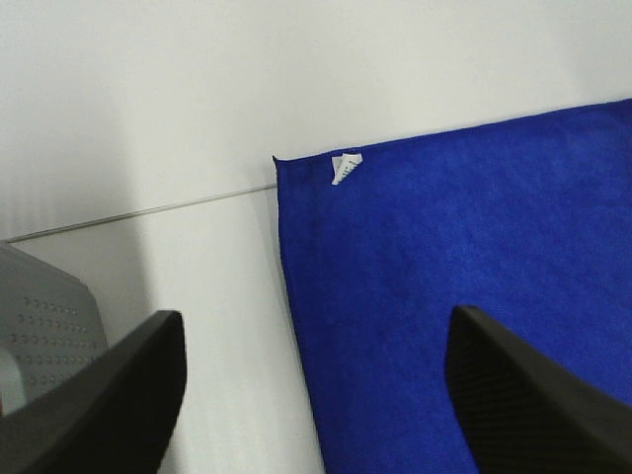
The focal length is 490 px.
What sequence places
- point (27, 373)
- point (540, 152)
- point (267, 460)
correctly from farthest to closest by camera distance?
point (540, 152), point (267, 460), point (27, 373)

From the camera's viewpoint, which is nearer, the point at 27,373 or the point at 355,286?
the point at 27,373

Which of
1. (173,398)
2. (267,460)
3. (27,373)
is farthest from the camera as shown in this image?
(267,460)

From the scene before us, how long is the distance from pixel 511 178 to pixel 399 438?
225 mm

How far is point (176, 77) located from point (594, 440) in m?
0.416

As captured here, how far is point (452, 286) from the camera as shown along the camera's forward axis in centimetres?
38.5

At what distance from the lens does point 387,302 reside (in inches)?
14.94

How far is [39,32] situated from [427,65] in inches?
13.34

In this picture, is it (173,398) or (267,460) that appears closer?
(173,398)

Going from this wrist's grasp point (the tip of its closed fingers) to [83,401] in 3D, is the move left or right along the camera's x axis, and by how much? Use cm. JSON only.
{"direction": "left", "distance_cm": 3.6}

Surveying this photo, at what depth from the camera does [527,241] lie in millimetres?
396

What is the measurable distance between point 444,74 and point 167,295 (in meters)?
0.300

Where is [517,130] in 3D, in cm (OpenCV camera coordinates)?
(17.5, -7.3, 42.1)

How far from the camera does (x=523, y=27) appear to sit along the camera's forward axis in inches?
17.66

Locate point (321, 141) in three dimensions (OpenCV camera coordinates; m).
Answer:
(0.006, -0.062, 0.412)

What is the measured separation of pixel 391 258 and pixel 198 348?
16.3 centimetres

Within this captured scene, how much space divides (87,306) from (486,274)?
297 millimetres

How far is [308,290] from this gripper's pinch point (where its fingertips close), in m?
0.259

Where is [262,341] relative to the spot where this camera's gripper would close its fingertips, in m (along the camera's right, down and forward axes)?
(-0.039, 0.063, 0.248)

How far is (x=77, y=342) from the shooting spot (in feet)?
0.941

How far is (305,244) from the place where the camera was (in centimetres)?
38.8

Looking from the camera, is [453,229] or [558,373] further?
[453,229]

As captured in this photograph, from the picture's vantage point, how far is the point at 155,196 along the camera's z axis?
39.4 centimetres

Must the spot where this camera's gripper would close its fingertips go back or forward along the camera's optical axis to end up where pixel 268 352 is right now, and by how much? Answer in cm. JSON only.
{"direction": "forward", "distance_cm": 24.6}

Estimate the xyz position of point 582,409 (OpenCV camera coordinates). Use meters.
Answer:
(0.041, 0.029, 0.075)

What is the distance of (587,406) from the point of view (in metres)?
0.076

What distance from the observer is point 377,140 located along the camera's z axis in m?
0.415
